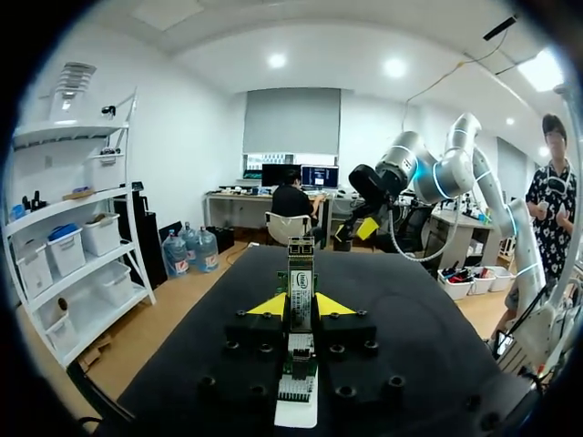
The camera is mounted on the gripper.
> Now find how far pixel column 332, row 224 is from the module near column 301, row 274. Give it in feet. A rough figure will do.
About 9 ft.
> Could you work out the distance between pixel column 206, row 188 and pixel column 184, row 154? Give it in feet. A rough figure will do.
About 2 ft.
> Compare the depth of pixel column 157, row 306 and the module near column 301, row 274; which is closer to the camera?
The module near column 301, row 274.
> Compute the depth of pixel column 215, row 141 in camera coordinates. Give it in feet. A rough figure will do.
About 9 ft.
> What distance separates pixel column 157, row 306 from pixel column 241, row 188? Give it in feet. A rough figure will do.
About 7 ft.
> How far from the camera would you say pixel column 332, row 224 is? Give it in feet. A rough figure will do.
About 9 ft.
> Now determine: pixel column 243, row 338 or pixel column 241, row 188, which is farther from the camera?
Pixel column 241, row 188.
> Tell me if pixel column 184, row 154 is nearer to the camera than 10 ft. Reply YES or NO.
YES.
